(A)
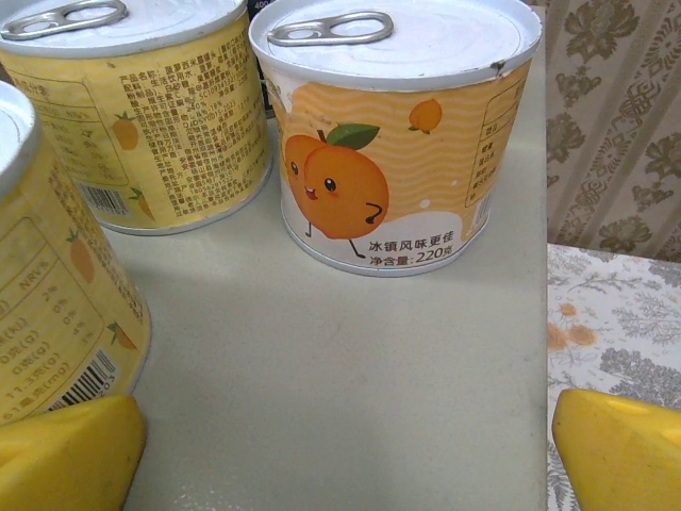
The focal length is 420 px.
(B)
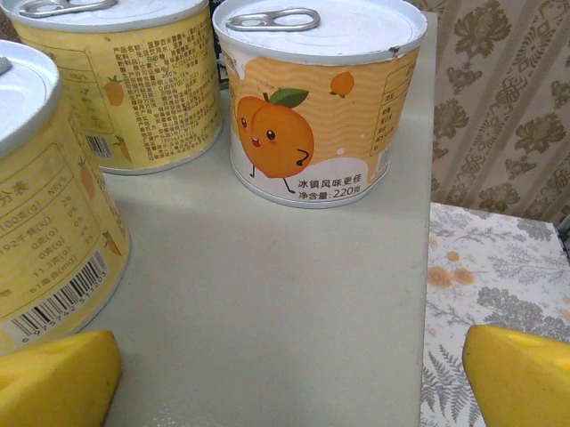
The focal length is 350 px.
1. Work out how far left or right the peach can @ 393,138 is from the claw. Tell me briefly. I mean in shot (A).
About 10 millimetres right, I think.
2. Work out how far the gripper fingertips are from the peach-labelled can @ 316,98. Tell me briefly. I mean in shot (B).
73 millimetres away.
